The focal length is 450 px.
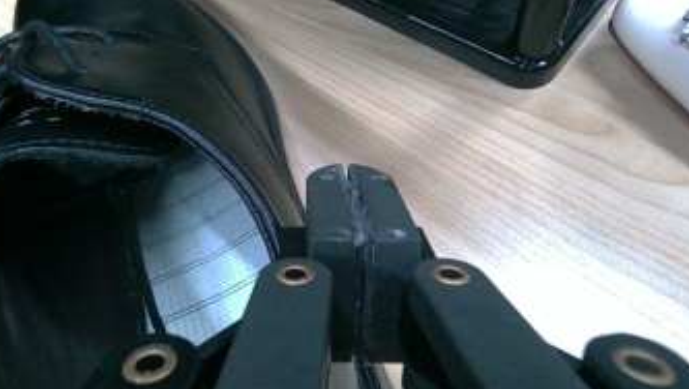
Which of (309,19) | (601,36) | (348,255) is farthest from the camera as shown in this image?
(309,19)

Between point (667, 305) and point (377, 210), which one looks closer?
point (377, 210)

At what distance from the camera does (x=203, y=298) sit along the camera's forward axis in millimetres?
177

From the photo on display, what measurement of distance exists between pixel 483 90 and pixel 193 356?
0.559ft

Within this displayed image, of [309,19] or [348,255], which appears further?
[309,19]

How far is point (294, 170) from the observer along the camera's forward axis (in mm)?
193

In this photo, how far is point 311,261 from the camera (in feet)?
0.246

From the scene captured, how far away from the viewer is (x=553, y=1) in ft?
0.517

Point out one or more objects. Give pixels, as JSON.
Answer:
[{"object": "shoe", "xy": [77, 243]}]

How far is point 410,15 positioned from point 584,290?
131 millimetres

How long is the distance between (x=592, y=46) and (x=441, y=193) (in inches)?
3.56

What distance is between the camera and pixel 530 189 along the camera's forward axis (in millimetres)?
173

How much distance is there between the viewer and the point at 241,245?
18.1 centimetres

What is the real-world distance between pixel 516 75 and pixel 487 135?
2.7cm

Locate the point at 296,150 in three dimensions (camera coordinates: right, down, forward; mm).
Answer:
(-21, -20, 197)

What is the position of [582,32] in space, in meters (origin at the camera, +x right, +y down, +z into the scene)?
(0.095, -0.065, 0.184)

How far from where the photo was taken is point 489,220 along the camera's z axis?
17.1 cm

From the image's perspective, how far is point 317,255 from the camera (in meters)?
0.081
